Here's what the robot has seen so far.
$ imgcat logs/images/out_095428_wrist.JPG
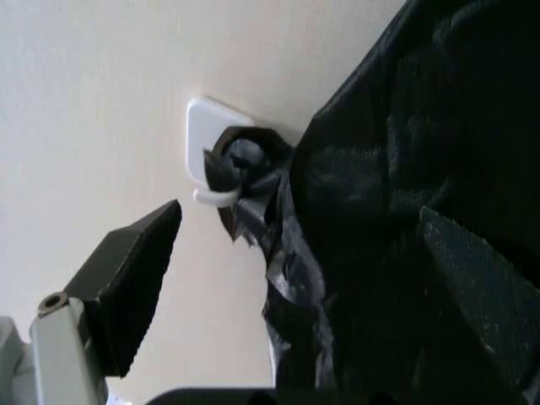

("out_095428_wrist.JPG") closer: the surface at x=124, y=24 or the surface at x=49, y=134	The surface at x=124, y=24.
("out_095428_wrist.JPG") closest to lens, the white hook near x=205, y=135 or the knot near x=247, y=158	The knot.
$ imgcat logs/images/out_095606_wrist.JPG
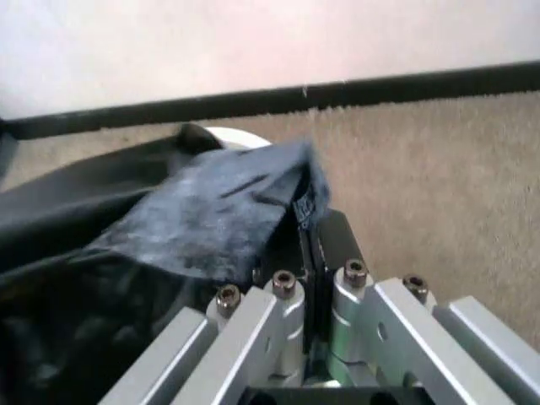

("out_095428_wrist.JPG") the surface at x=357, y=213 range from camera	13.9 centimeters.
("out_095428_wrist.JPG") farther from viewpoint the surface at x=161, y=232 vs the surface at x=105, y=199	The surface at x=105, y=199.
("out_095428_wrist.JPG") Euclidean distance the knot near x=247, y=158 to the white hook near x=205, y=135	5.3 centimeters.
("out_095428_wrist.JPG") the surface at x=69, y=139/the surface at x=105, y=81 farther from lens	The surface at x=69, y=139.
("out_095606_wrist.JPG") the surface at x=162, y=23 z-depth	47.8 centimeters.
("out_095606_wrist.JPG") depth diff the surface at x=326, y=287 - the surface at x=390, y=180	-41.8 centimeters.
